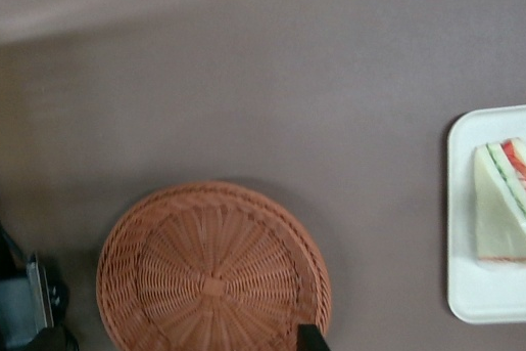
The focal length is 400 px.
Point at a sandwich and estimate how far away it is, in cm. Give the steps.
Pixel: (514, 198)
Edges: (515, 138), (515, 261)
Apparent size = 261 - 138 = 123 px
Physical size ≈ 14.0 cm
Distance = focal length · physical size / apparent size = 400 · 14.0 / 123 = 45.5 cm
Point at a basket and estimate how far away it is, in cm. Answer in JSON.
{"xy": [210, 277], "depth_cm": 52.3}
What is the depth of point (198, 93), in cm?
48.7
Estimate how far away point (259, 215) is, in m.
0.476
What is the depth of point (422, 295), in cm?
51.0
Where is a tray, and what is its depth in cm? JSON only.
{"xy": [487, 293], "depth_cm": 49.8}
